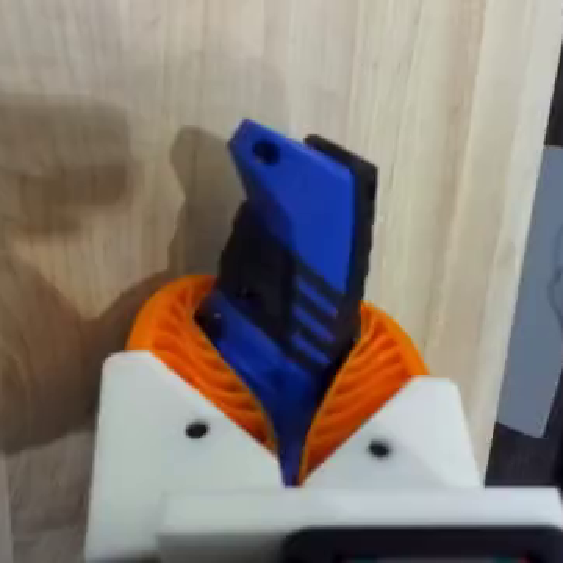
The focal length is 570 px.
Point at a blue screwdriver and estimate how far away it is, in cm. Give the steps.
Pixel: (290, 297)
Edges: (212, 292), (357, 318)
Span in the image = sqrt((357 - 212)**2 + (318 - 292)**2) = 147 px
True span ~ 4.4 cm
Depth = focal length * true span / span in the image = 570 * 4.4 / 147 = 17.1 cm
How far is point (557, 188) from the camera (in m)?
1.230
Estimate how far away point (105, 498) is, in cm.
11.7
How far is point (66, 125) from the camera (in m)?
0.162
